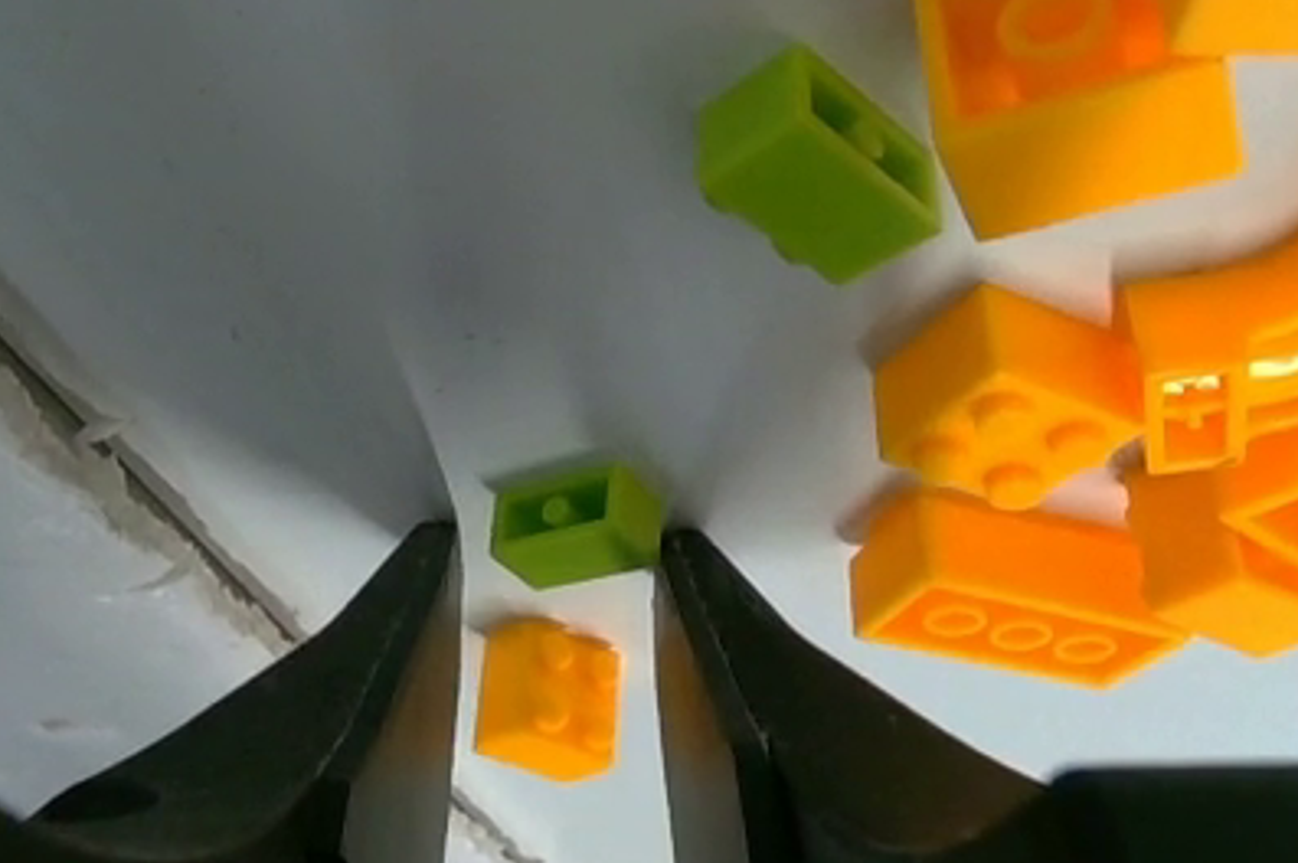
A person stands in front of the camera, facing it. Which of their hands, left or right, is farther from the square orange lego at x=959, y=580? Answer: Right
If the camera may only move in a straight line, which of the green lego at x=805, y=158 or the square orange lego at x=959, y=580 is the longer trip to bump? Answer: The square orange lego
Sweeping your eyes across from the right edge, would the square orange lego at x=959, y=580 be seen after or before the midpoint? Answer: Before
